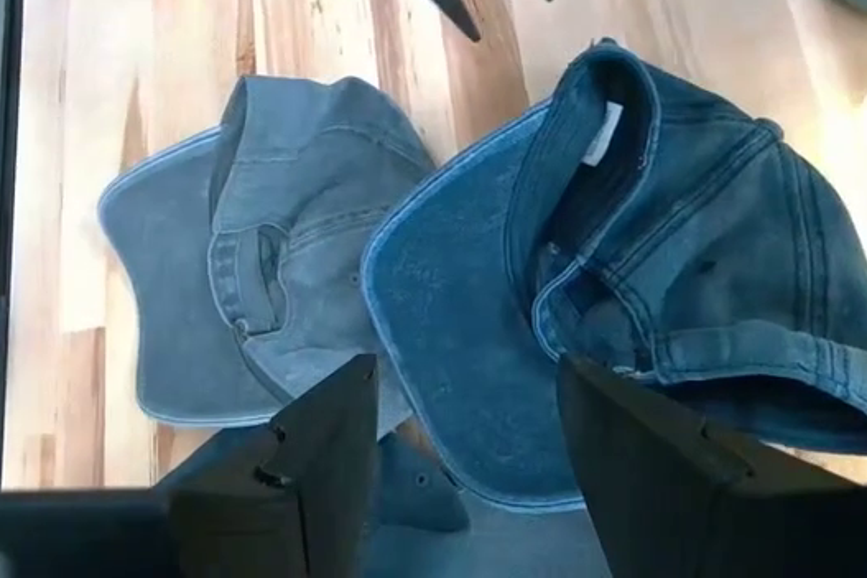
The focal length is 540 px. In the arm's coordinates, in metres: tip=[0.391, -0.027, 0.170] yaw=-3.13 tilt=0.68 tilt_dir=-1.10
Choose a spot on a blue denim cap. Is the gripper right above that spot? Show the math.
Blue denim cap: pixel (630, 237)
Where the gripper would land: (566, 397)
Gap right in the picture ≈ 0.038 m
Gap up in the picture ≈ 0.075 m
Picture right, in the arm's axes = (cos(yaw), sin(yaw)) = (cos(-3.13), sin(-3.13)) = (-1.000, -0.012)
Picture up, in the arm's axes = (-sin(yaw), cos(yaw)) = (0.012, -1.000)
Move = gap right × picture right + gap up × picture up = 0.038 × (-1.000, -0.012) + 0.075 × (0.012, -1.000) = (-0.037, -0.075) m
New position = tip + move = (0.391, -0.027) + (-0.037, -0.075) = (0.354, -0.102) m
Distance to move = √((-0.037)² + (-0.075)²) = 0.084 m
Lined up (within 0.02 m)? 0.084 ≥ 0.02, so no
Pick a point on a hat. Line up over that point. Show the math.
Hat: pixel (311, 158)
Where the gripper would land: (566, 397)
Gap right in the picture ≈ -0.121 m
Gap up in the picture ≈ 0.125 m
Picture right, in the arm's axes = (cos(yaw), sin(yaw)) = (cos(-3.13), sin(-3.13)) = (-1.000, -0.012)
Picture up, in the arm's axes = (-sin(yaw), cos(yaw)) = (0.012, -1.000)
Move = gap right × picture right + gap up × picture up = -0.121 × (-1.000, -0.012) + 0.125 × (0.012, -1.000) = (0.122, -0.124) m
New position = tip + move = (0.391, -0.027) + (0.122, -0.124) = (0.513, -0.151) m
Distance to move = √(0.122² + (-0.124)²) = 0.174 m
Lined up already (within 0.02 m)? 0.174 ≥ 0.02, so no
